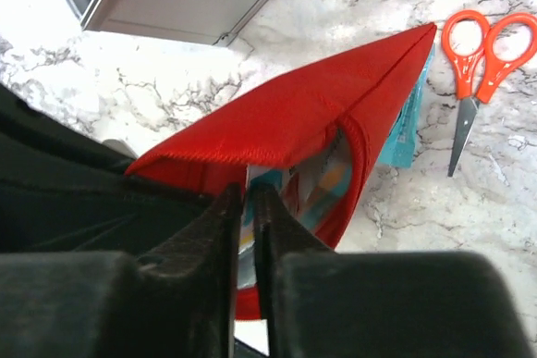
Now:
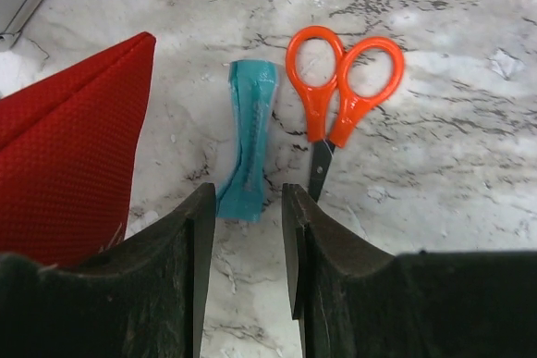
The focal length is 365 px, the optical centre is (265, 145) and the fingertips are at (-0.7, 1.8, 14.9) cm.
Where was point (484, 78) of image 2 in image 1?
out of view
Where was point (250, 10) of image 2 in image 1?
[413, 4]
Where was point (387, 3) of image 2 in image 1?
out of view
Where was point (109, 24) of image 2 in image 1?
[303, 23]
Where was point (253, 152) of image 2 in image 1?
[410, 109]
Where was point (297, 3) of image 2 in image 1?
out of view
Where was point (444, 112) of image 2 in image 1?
out of view
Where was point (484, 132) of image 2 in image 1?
out of view
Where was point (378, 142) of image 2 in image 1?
[518, 98]
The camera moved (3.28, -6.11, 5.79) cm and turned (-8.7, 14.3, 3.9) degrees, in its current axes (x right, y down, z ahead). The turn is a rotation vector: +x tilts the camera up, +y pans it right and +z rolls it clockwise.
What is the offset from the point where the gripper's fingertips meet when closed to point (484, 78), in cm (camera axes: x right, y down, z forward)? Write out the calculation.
In image 1: out of view, so can't triangulate
Depth by eye ≈ 13.2 cm
Right of the camera = (x - centre x) · depth / focal length = (484 - 265) · 13.2 / 365 = 7.9 cm
Down from the camera = (y - centre y) · depth / focal length = (78 - 145) · 13.2 / 365 = -2.4 cm
Offset = (right, down, depth) - fingertips = (7.9, -2.4, 13.2) - (-0.7, 1.8, 14.9) = (8.6, -4.2, -1.7) cm
Between the fingers? no
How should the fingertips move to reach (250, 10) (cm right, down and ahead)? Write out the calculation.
In image 1: (413, 4)
Lens distortion: small
With the camera's turn undone = (413, 4) rotated by (8.7, -14.3, -3.9) degrees = (310, -59)
Shift in y = -59 - 10 = -69 px
Pixels from centre = -59 - 145 = -204 px
Depth = (focal length · move down - pixels from centre · move ahead) / shift = (365 · (-6.11) - (-204) · 5.79) / (-69) = (-2230.15 - (-1181.16)) / (-69) = -1048.99 / (-69) = 15.2 cm
Right of the camera = (x - centre x) · depth / focal length = (250 - 265) · 15.2 / 365 = -0.6 cm
Down from the camera = (y - centre y) · depth / focal length = (10 - 145) · 15.2 / 365 = -5.6 cm
Offset = (right, down, depth) - fingertips = (-0.6, -5.6, 15.2) - (-0.7, 1.8, 14.9) = (0.1, -7.4, 0.3) cm
Between the fingers? no
